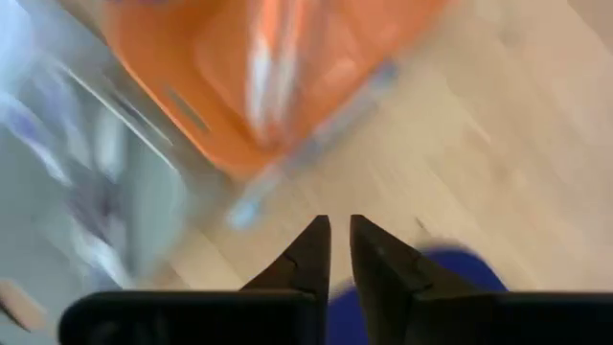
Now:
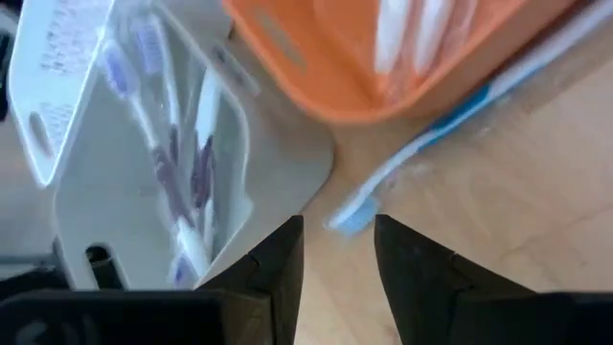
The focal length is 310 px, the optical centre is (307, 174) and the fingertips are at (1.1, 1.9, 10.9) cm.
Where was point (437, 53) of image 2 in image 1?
[287, 113]
